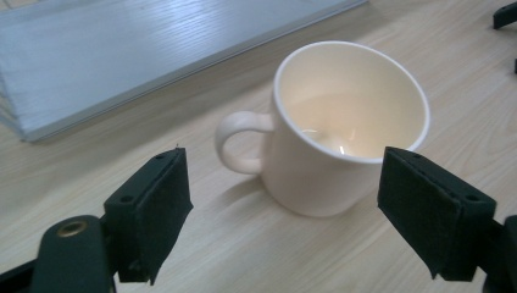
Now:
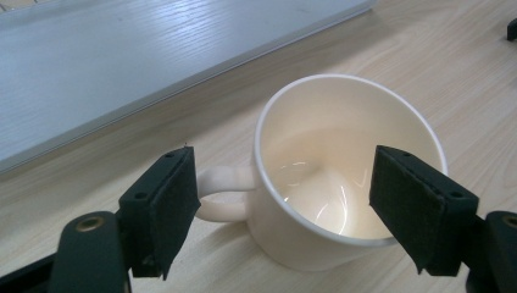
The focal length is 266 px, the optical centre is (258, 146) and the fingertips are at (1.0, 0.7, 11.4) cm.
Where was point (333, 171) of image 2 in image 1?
[339, 134]
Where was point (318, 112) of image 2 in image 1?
[324, 79]
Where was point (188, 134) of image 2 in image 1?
[206, 107]
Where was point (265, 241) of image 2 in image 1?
[279, 192]
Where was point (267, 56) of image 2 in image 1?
[274, 42]
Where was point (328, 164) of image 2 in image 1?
[334, 128]
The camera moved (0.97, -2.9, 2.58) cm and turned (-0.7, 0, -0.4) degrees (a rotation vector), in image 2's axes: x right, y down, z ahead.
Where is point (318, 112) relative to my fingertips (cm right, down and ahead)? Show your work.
In image 1: (324, 79)
Lens distortion: small
Without the rotation = (324, 79) rotated by (0.7, 0, 0.4) degrees = (325, 76)
Parallax in y = 76 − 112 = -36 px
Pixels from centre = 76 − 146 = -70 px
Depth = (focal length × move down − pixels from centre × move ahead) ÷ parallax = (266 × (-2.9) − (-70) × 2.58) ÷ (-36) = (-771.4 − (-180.6)) ÷ (-36) = -590.8 ÷ (-36) = 16.4 cm
Right of the camera = (x − centre x) × depth ÷ focal length = (318 − 258) × 16.4 ÷ 266 = 3.7 cm
Down from the camera = (y − centre y) × depth ÷ focal length = (112 − 146) × 16.4 ÷ 266 = -2.1 cm
Offset = (right, down, depth) − fingertips = (3.7, -2.1, 16.4) − (1.0, 0.7, 11.4) = (2.7, -2.8, 5.0) cm
If I closed now, would that point be between the fingertips? no
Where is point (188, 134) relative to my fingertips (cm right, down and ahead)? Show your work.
In image 1: (206, 107)
Lens distortion: small
Without the rotation = (206, 107) rotated by (0.7, 0, 0.4) degrees = (206, 103)
Parallax in y = 103 − 134 = -31 px
Pixels from centre = 103 − 146 = -43 px
Depth = (focal length × move down − pixels from centre × move ahead) ÷ parallax = (266 × (-2.9) − (-43) × 2.58) ÷ (-31) = (-771.4 − (-110.94)) ÷ (-31) = -660.46 ÷ (-31) = 21.3 cm
Right of the camera = (x − centre x) × depth ÷ focal length = (188 − 258) × 21.3 ÷ 266 = -5.6 cm
Down from the camera = (y − centre y) × depth ÷ focal length = (134 − 146) × 21.3 ÷ 266 = -1.0 cm
Offset = (right, down, depth) − fingertips = (-5.6, -1.0, 21.3) − (1.0, 0.7, 11.4) = (-6.6, -1.7, 9.9) cm
If I closed now, would that point be between the fingertips? no
